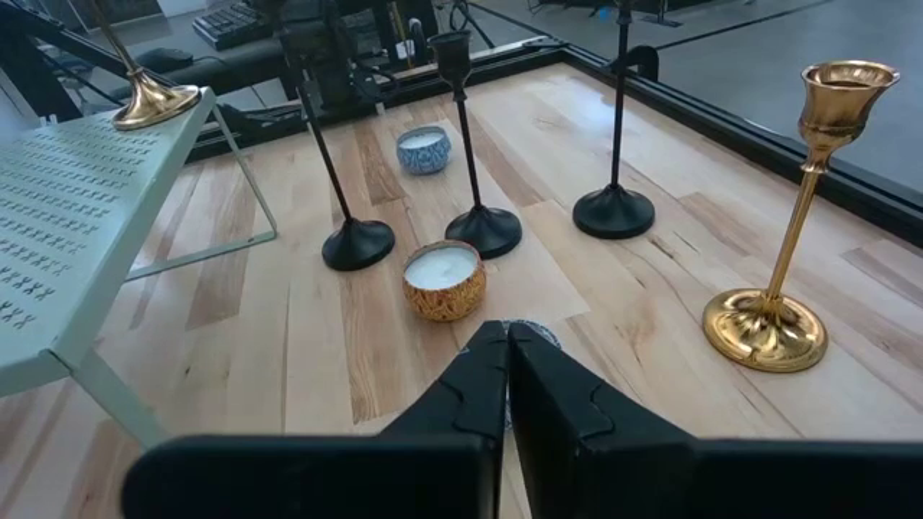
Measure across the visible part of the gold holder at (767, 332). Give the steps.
Real size ≈ 16.2 cm
Edges: (754, 368), (837, 62)
Size in the image = √((837 - 754)² + (368 - 62)²) = 317 px
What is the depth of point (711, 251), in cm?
35.1
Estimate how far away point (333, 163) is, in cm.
59.7
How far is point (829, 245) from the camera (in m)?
0.334
